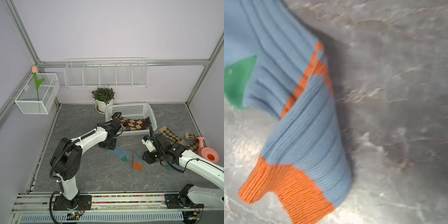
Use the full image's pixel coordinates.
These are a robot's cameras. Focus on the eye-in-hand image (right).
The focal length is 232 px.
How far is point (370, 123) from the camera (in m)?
0.171
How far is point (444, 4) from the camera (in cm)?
15.5
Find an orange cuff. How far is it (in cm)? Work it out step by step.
Location: (293, 192)
Edge pixels: (250, 173), (324, 215)
Apparent size = √((324 − 250)² + (215 − 173)²) = 85 px
Real size ≈ 6.4 cm
Depth = focal length × real size ÷ apparent size = 232 × 6.4 ÷ 85 = 17.5 cm
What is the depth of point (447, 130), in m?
0.156
